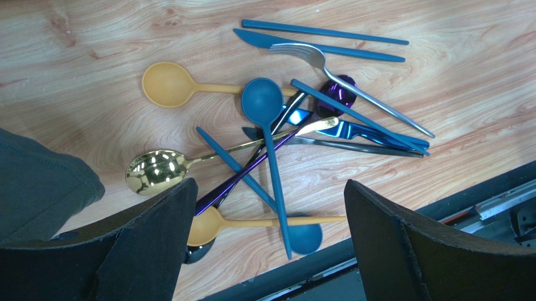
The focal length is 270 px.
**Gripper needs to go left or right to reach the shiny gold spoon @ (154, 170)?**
left

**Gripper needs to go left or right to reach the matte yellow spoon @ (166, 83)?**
left

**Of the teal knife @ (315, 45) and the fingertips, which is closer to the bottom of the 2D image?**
the fingertips

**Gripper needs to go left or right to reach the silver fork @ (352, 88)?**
right

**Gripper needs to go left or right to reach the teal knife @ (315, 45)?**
right

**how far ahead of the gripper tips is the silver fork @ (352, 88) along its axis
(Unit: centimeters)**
about 15.2 cm

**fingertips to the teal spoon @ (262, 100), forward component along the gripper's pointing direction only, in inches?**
about 4.9 in

